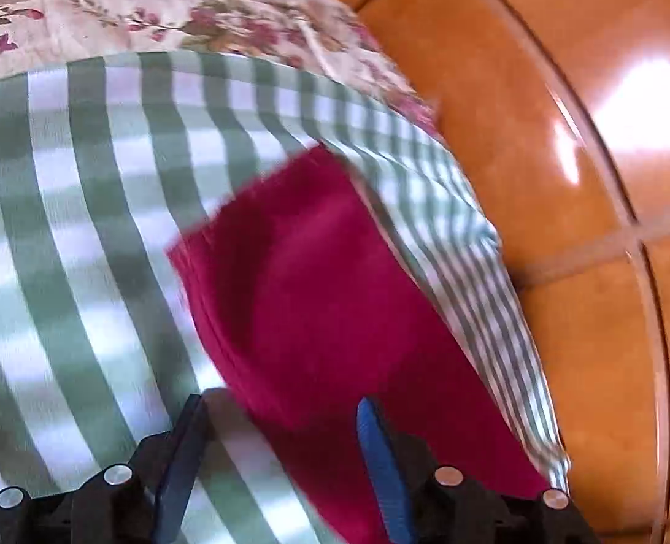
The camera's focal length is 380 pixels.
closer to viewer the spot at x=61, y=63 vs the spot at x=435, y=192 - The spot at x=61, y=63.
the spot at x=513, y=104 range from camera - 338 mm.
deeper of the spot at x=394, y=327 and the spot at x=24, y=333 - The spot at x=394, y=327.
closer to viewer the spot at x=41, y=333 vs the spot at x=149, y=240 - The spot at x=41, y=333.
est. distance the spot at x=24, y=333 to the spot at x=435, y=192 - 259 mm.
